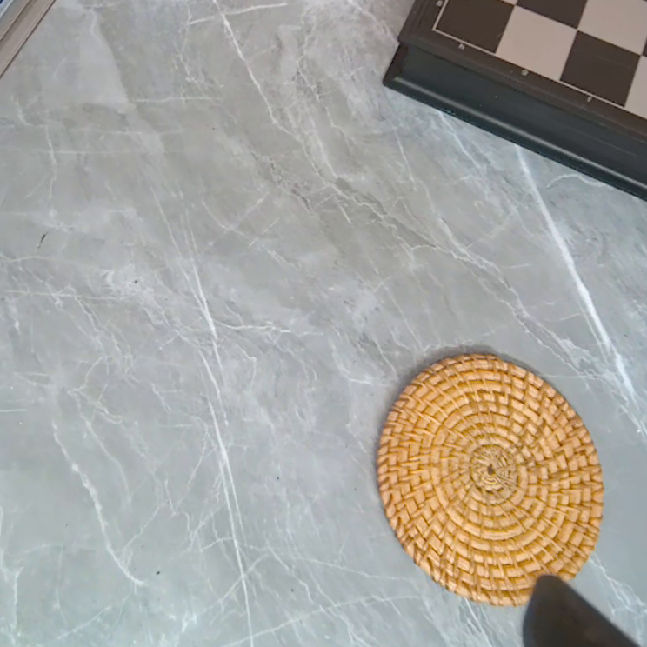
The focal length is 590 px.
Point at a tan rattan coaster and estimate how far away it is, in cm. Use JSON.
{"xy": [491, 482], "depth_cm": 28.2}
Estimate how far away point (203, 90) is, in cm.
35.6
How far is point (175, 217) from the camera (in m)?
0.330
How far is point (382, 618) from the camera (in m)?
0.268
